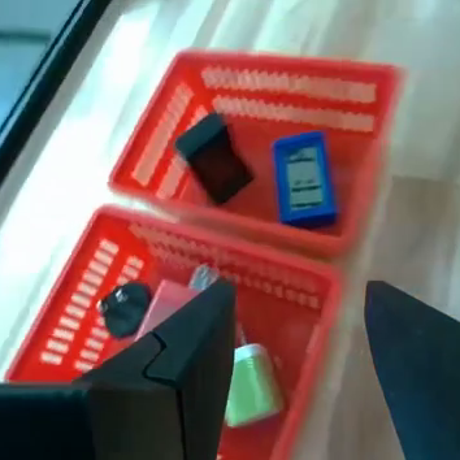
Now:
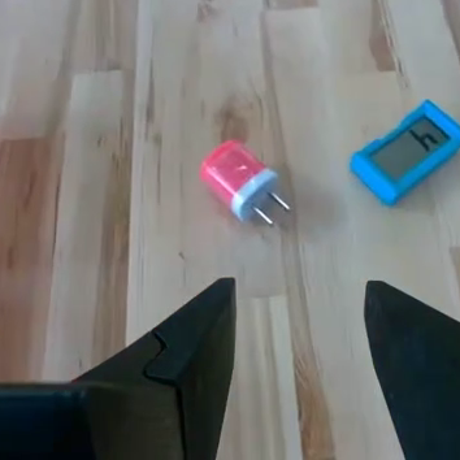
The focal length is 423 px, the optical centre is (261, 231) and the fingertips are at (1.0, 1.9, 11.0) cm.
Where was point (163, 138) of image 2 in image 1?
out of view
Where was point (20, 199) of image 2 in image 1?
[406, 243]
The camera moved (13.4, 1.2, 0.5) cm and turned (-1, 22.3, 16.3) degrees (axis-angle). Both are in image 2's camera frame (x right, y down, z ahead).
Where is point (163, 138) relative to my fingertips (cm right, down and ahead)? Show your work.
In image 1: out of view, so can't triangulate
Depth by eye ≈ 27.0 cm
Right of the camera = (x − centre x) × depth ÷ focal length = (163 − 261) × 27.0 ÷ 423 = -6.3 cm
Down from the camera = (y − centre y) × depth ÷ focal length = (138 − 231) × 27.0 ÷ 423 = -5.9 cm
From the fingertips = (right, down, depth) − fingertips = (-6.3, -5.9, 27.0) − (1.0, 1.9, 11.0) = (-7.3, -7.8, 16.0) cm
Between the fingers? no
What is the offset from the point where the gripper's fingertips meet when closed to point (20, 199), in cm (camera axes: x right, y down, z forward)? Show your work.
In image 1: (406, 243)
Lens distortion: small
With the camera's turn undone = (406, 243) rotated by (1, -22.3, -16.3) degrees = (235, 219)
Parallax in x = 235 − 20 = 215 px
Pixels from centre = 235 − 261 = -26 px
Depth = (focal length × move right − pixels from centre × move ahead) ÷ parallax = (423 × 13.4 − (-26) × 0.5) ÷ 215 = (5668.2 − (-13)) ÷ 215 = 5681.2 ÷ 215 = 26.4 cm
Right of the camera ≈ -15.2 cm
Down from the camera ≈ -2.0 cm
From the fingertips = (right, down, depth) − fingertips = (-15.2, -2.0, 26.4) − (1.0, 1.9, 11.0) = (-16.2, -3.9, 15.4) cm
Between the fingers? no
